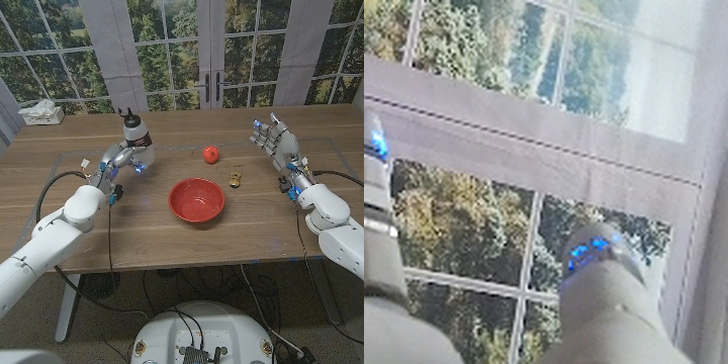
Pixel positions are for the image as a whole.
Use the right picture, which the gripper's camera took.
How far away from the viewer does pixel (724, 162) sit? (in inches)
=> Roughly 30.4 inches
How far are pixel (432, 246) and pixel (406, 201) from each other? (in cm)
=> Roughly 5.6 centimeters
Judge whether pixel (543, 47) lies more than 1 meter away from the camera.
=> No
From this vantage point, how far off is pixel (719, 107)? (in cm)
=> Roughly 76.5 centimeters
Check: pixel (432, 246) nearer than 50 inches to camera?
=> Yes
